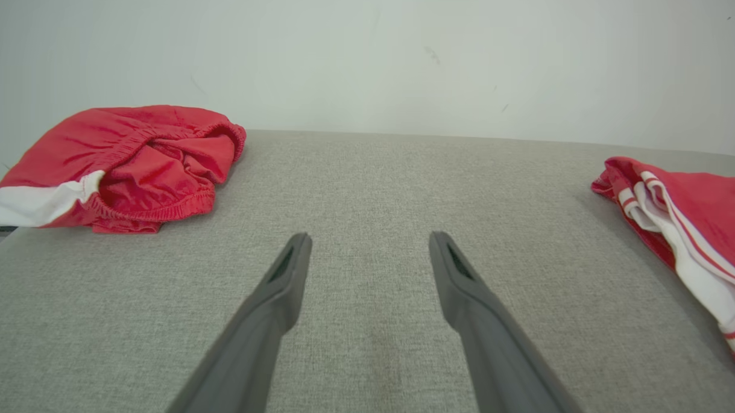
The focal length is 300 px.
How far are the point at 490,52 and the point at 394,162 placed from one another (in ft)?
1.204

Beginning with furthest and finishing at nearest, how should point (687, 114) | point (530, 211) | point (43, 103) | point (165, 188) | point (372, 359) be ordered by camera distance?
point (687, 114), point (43, 103), point (530, 211), point (165, 188), point (372, 359)

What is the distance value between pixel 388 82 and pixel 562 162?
1.092 feet

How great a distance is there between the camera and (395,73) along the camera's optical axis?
548 mm

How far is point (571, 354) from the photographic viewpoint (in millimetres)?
160

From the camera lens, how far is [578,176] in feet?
1.051

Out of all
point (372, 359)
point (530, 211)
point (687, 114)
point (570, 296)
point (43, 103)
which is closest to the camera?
point (372, 359)

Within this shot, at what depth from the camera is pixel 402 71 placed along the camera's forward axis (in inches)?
21.57

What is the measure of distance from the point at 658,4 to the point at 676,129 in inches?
11.30

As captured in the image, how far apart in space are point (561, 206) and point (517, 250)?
0.087m

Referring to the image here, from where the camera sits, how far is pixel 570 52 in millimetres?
542

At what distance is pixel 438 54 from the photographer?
0.534 metres

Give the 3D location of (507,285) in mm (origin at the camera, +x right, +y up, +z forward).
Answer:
(93, -53, 193)

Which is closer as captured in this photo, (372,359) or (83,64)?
(372,359)

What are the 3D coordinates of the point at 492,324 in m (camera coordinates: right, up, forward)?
(0.029, -0.028, 0.068)

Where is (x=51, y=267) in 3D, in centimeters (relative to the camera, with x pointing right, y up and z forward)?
(-22.6, -4.3, 19.6)

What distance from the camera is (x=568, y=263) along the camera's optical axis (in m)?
0.210

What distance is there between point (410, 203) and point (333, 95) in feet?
1.254

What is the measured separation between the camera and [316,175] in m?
0.293

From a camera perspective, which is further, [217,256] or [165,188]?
[165,188]

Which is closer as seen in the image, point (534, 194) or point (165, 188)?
point (165, 188)

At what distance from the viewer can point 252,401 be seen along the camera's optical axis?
0.060 metres

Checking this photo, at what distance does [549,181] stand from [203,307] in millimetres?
326
